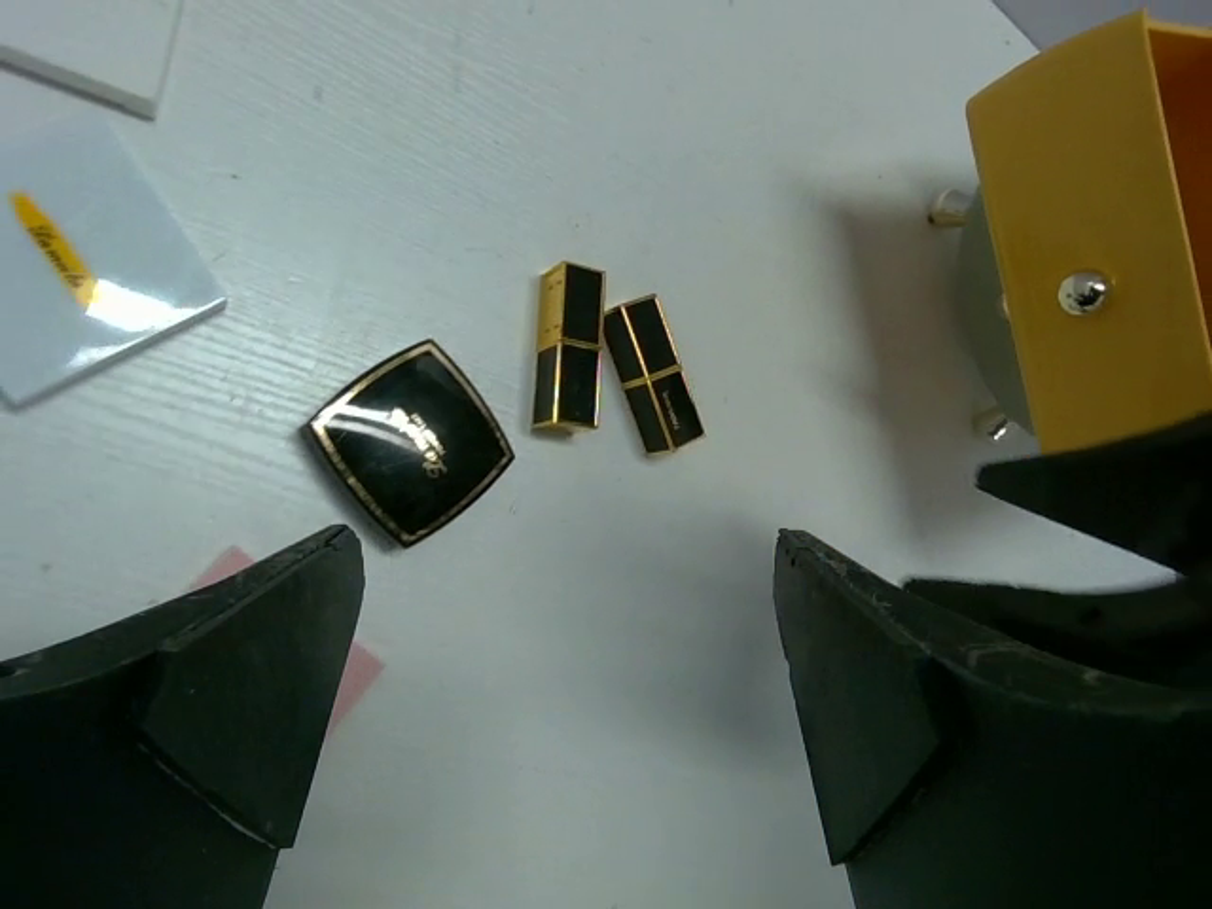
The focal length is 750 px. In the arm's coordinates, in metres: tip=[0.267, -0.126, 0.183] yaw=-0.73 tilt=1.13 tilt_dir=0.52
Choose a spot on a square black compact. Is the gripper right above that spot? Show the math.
Square black compact: at (409, 436)
Spot straight below the gripper: (340, 555)
Offset right in the image: about 0.020 m
Offset up in the image: about 0.046 m
Image right, in the arm's axes = (cos(yaw), sin(yaw)) = (cos(-0.73), sin(-0.73)) = (0.745, -0.667)
Image up, in the arm's axes = (-sin(yaw), cos(yaw)) = (0.667, 0.745)
Move = offset right * image right + offset up * image up = 0.020 * (0.745, -0.667) + 0.046 * (0.667, 0.745) = (0.046, 0.021) m
Goal = tip + move = (0.267, -0.126) + (0.046, 0.021) = (0.313, -0.105) m
Distance to move = sqrt(0.046^2 + 0.021^2) = 0.051 m
Lined up (within 0.02 m)? 0.051 >= 0.02, so no
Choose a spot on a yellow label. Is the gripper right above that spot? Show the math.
Yellow label: at (65, 260)
Spot straight below the gripper: (340, 555)
Offset right in the image: about -0.097 m
Offset up in the image: about 0.095 m
Image right, in the arm's axes = (cos(yaw), sin(yaw)) = (cos(-0.73), sin(-0.73)) = (0.745, -0.667)
Image up, in the arm's axes = (-sin(yaw), cos(yaw)) = (0.667, 0.745)
Move = offset right * image right + offset up * image up = -0.097 * (0.745, -0.667) + 0.095 * (0.667, 0.745) = (-0.009, 0.135) m
Goal = tip + move = (0.267, -0.126) + (-0.009, 0.135) = (0.258, 0.009) m
Distance to move = sqrt((-0.009)^2 + 0.135^2) = 0.135 m
Lined up (within 0.02 m)? 0.135 >= 0.02, so no
